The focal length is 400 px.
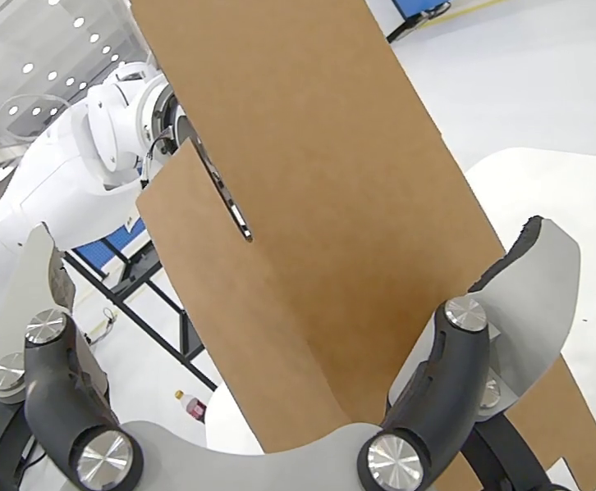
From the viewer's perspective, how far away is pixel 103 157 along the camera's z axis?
0.305 m

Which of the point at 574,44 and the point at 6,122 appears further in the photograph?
the point at 6,122

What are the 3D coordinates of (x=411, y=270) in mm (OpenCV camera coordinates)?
(33, 9, 124)

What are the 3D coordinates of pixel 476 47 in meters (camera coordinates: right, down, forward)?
(1.236, -1.366, 2.688)

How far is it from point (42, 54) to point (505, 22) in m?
5.766

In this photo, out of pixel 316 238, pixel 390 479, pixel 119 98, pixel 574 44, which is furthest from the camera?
pixel 574 44

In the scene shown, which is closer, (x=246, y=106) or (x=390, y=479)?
(x=390, y=479)

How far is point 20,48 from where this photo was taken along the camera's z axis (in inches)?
192.09

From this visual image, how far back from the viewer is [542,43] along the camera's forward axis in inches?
84.16

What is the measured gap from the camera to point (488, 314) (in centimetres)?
9.1

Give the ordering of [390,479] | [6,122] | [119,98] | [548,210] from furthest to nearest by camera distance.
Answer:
1. [6,122]
2. [548,210]
3. [119,98]
4. [390,479]

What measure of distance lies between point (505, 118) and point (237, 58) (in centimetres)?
212.3

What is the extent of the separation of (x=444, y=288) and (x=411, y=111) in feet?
0.194

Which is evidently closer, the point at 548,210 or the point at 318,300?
the point at 318,300

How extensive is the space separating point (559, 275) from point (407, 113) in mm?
68

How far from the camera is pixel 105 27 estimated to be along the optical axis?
522.8 centimetres

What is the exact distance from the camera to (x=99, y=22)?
5186 mm

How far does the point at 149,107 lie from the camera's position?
0.884ft

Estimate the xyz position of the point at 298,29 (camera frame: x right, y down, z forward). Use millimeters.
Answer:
(-1, -70, 122)

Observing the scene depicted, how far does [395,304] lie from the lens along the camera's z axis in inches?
4.82

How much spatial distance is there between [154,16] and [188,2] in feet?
0.038

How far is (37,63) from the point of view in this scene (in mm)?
5035

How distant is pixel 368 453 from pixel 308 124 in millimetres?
92
